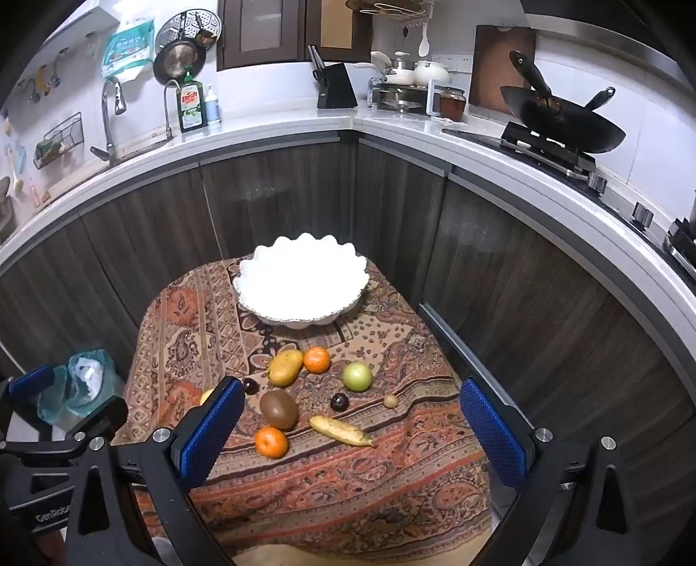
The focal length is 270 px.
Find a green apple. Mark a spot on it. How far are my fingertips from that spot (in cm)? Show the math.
Where the fingertips would meet: pixel (354, 373), depth ≈ 12.9 cm
Green apple: pixel (356, 376), depth ≈ 40.8 cm
Ahead = object depth − fingertip depth = 40.8 − 12.9 = 27.9 cm
Right of the fingertips ≈ 0.6 cm
Down from the fingertips ≈ 8.3 cm
Total distance = √(ahead² + right² + down²) = √(27.9² + 0.6² + 8.3²) = 29.1 cm
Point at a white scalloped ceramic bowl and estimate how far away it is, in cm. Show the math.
Pixel: (274, 285)
Opposite edges: (236, 291), (365, 271)
Apparent span = √((365 − 236)² + (291 − 271)²) = 131 px
Physical span ≈ 27.2 cm
Depth = focal length × physical span / apparent span = 270 × 27.2 / 131 = 56.1 cm
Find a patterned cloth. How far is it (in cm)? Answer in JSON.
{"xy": [409, 498], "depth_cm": 25.6}
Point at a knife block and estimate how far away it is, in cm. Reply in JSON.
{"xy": [337, 93], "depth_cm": 91.6}
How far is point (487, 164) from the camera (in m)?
0.336
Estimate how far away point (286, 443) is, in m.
0.334
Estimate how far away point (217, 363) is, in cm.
44.9
